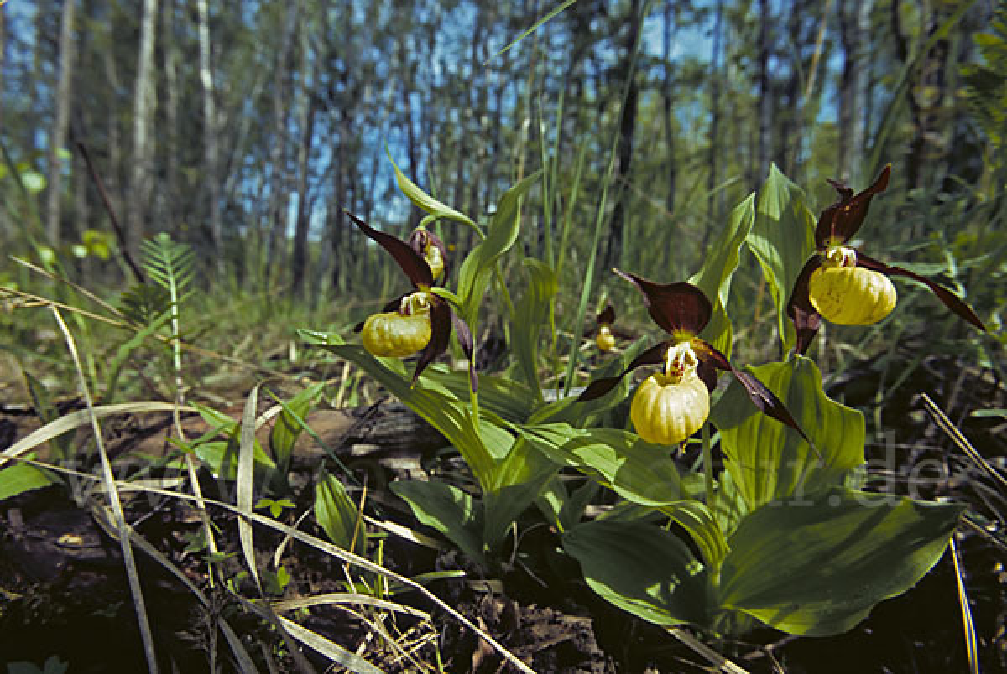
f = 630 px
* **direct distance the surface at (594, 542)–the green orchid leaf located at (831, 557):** 10 cm.
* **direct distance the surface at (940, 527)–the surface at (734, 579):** 9 cm.
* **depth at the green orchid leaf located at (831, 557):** 28 cm.
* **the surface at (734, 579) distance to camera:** 29 cm.
